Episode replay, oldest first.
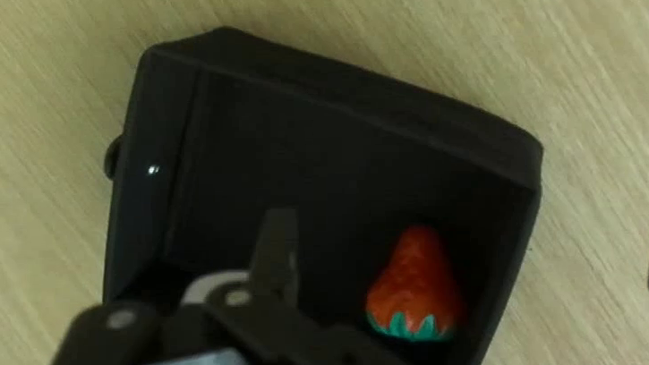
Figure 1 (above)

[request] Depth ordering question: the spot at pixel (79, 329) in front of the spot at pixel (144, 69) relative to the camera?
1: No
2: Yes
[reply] 2: Yes
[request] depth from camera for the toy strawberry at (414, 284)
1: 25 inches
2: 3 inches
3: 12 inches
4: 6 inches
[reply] 3: 12 inches
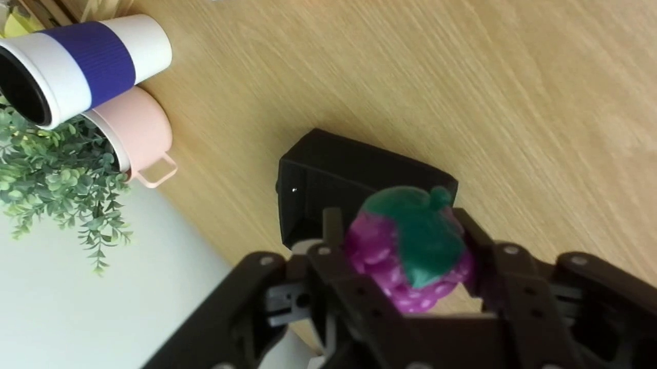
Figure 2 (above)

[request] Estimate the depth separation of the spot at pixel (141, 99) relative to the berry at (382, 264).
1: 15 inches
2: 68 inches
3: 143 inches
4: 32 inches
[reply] 1: 15 inches
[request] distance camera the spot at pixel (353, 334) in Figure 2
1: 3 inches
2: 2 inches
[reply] 1: 3 inches
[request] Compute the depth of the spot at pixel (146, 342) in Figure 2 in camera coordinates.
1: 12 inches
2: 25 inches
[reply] 2: 25 inches
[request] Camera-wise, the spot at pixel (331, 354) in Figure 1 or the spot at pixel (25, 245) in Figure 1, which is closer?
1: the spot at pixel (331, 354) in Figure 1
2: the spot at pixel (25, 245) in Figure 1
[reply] 1: the spot at pixel (331, 354) in Figure 1
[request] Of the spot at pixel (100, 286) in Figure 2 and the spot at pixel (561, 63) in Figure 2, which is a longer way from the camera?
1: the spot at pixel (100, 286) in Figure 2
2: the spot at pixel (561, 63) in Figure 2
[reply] 1: the spot at pixel (100, 286) in Figure 2
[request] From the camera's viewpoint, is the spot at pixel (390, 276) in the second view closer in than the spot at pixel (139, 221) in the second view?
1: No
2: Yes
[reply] 2: Yes
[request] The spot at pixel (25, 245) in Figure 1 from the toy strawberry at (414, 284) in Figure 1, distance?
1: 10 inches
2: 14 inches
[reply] 1: 10 inches
